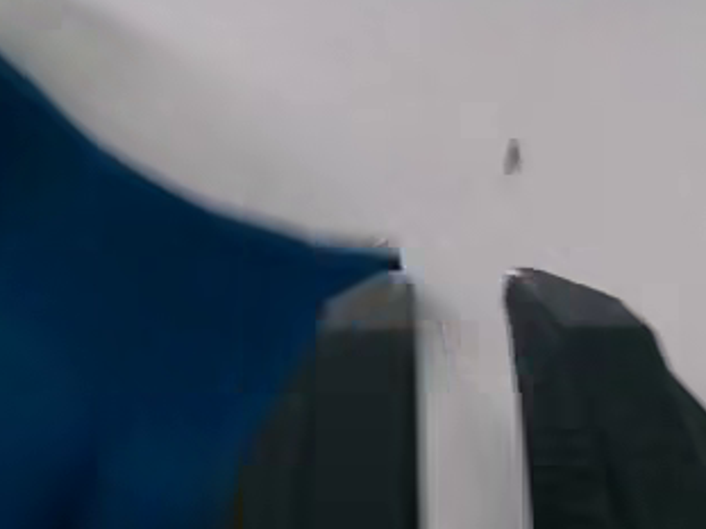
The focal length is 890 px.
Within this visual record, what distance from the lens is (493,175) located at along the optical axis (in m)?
0.166

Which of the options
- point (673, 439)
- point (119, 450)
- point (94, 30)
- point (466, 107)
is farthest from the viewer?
point (94, 30)

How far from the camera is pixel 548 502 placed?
0.236 ft

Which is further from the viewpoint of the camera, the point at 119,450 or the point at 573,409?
the point at 119,450

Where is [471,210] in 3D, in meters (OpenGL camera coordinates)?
(0.022, 0.010, -0.163)

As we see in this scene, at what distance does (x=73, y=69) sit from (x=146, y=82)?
2.1 cm

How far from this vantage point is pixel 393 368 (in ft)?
0.246

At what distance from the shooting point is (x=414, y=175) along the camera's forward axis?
17.0 cm

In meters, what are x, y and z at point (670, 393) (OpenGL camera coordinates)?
(0.026, -0.010, -0.072)

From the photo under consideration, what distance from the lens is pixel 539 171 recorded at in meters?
0.164

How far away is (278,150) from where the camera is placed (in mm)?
181

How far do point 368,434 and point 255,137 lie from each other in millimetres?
124

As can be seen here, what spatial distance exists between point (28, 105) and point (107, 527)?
0.100 meters

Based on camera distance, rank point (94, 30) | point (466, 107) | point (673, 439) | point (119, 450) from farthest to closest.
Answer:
point (94, 30), point (466, 107), point (119, 450), point (673, 439)

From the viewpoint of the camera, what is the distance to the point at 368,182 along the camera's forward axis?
0.171m

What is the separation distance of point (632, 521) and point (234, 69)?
0.155 meters

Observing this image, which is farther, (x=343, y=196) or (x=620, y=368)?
(x=343, y=196)

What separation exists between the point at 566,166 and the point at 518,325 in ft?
0.269

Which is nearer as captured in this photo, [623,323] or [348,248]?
[623,323]

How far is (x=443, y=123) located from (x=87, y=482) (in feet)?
0.301

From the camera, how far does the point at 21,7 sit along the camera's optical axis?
0.227 m

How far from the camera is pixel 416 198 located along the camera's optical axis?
0.167m

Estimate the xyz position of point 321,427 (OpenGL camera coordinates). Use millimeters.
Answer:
(-2, -12, -69)
